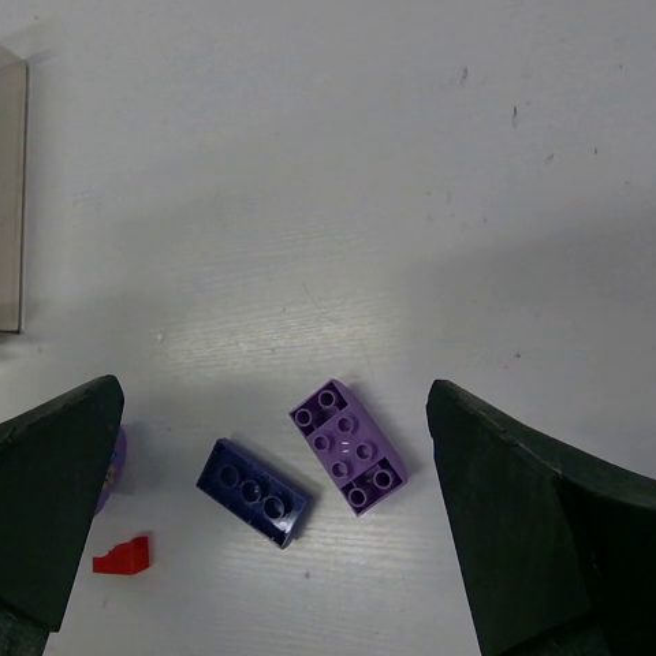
Question: If you cut the photo vertically between the small red lego at pixel (126, 559) and the purple brick at pixel (342, 433), would the purple brick at pixel (342, 433) be on the right-hand piece?
Answer: Yes.

Question: If the purple brick at pixel (342, 433) and the small red lego at pixel (126, 559) traded places, would the purple brick at pixel (342, 433) end up to the left or right of the small red lego at pixel (126, 559)?
Answer: Left.

